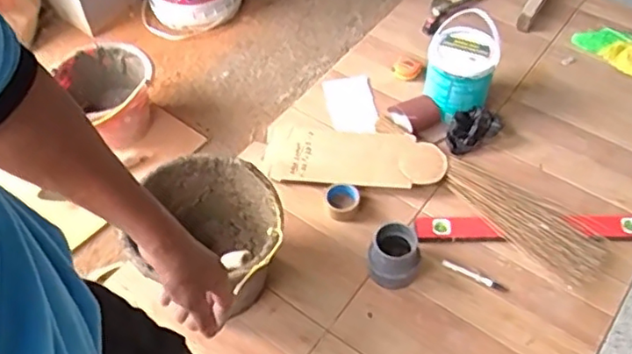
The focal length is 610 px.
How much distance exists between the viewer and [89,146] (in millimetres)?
520

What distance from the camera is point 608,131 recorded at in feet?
5.545

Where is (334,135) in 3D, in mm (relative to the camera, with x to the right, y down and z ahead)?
(50, -110, 1610)

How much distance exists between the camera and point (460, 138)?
5.359 feet

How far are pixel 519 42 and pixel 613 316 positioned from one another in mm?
911

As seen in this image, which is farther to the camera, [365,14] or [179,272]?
[365,14]

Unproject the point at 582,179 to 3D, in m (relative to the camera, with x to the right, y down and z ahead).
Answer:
(0.685, 0.006, 1.573)

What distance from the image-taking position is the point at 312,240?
1458mm

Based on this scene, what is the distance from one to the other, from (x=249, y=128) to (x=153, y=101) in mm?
337

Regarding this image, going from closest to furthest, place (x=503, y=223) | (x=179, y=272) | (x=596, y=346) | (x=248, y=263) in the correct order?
(x=179, y=272) → (x=248, y=263) → (x=596, y=346) → (x=503, y=223)

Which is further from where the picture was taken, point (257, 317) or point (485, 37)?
point (485, 37)

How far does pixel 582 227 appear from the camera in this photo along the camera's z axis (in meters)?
1.440

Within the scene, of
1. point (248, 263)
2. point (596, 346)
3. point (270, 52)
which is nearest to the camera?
point (248, 263)

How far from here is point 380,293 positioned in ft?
4.513

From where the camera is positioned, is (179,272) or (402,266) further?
(402,266)

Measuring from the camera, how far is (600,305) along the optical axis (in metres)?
1.353

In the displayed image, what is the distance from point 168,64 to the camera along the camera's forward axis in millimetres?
1886

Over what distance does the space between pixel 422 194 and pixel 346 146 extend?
0.230 metres

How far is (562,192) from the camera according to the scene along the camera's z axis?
1.566 meters

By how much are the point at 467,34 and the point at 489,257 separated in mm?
597

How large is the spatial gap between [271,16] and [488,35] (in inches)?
29.04

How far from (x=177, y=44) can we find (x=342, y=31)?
535 mm

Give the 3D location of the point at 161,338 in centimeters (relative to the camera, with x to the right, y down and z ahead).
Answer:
(-11.2, 11.7, 43.8)
